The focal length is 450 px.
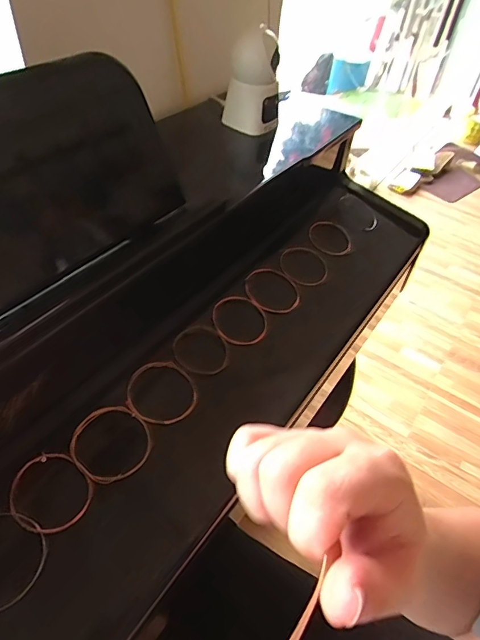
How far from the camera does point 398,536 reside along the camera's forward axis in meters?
0.186

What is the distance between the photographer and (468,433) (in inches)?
52.85

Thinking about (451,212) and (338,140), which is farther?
(451,212)

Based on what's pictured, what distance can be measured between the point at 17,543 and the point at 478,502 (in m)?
1.223

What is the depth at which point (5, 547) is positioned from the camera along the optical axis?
1132mm

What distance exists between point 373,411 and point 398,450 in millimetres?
130

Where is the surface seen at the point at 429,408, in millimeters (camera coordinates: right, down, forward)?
(589, 277, 1387)

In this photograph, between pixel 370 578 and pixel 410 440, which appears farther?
pixel 410 440

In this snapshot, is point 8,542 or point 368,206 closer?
point 368,206

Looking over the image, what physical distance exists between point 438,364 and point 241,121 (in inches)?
45.79

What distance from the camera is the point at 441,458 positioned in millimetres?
1286

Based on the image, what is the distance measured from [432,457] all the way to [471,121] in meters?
1.577

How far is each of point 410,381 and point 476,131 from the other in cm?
130.7

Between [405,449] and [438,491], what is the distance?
134 millimetres

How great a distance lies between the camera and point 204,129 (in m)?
0.717

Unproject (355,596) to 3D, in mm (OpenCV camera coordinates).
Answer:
(36, 87, 140)

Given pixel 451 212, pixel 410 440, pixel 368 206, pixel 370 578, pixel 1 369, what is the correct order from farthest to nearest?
pixel 451 212, pixel 410 440, pixel 1 369, pixel 368 206, pixel 370 578

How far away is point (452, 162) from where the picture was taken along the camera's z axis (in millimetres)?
2039

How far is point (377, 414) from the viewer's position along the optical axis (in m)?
1.359

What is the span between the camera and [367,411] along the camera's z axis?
4.466 feet

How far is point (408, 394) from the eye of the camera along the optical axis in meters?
1.423

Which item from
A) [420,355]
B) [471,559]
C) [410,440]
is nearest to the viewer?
[471,559]

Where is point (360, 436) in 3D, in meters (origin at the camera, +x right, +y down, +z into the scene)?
(0.358, 0.348, 1.325)
